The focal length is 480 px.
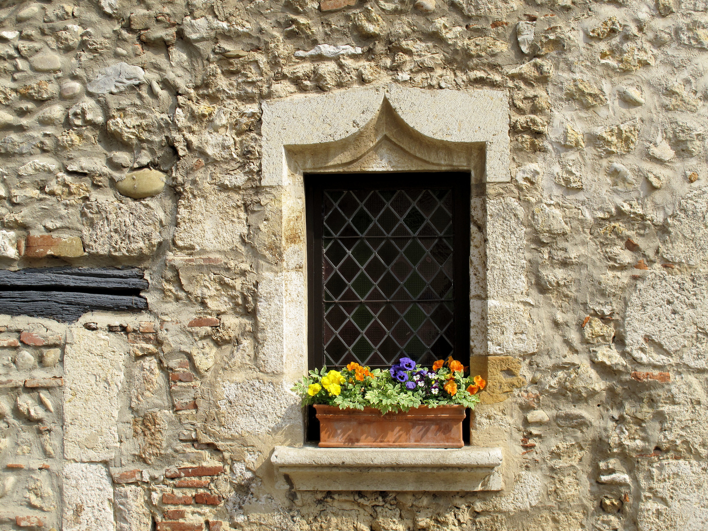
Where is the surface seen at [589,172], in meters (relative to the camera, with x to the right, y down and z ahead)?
(1.12, -0.44, 2.29)

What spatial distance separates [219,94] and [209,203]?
56cm

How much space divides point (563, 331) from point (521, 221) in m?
0.55

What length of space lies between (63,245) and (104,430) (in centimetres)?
94

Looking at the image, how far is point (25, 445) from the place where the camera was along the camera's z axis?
2.36 metres

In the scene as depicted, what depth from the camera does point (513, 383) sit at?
227cm

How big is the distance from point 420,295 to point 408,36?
1297 millimetres

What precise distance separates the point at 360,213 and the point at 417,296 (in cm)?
53

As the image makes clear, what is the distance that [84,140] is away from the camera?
2.46 m

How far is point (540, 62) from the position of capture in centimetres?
231

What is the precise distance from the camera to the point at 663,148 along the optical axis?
7.44ft

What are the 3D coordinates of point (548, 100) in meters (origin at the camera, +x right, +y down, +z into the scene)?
(0.94, -0.80, 2.32)

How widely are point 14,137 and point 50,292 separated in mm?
822

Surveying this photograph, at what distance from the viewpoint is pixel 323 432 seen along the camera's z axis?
2275mm

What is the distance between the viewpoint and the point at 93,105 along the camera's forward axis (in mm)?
2467

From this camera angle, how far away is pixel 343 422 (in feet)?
7.43

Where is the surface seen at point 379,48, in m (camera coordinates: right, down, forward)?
(0.13, -1.08, 2.39)

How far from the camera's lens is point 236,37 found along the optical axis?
7.99 ft
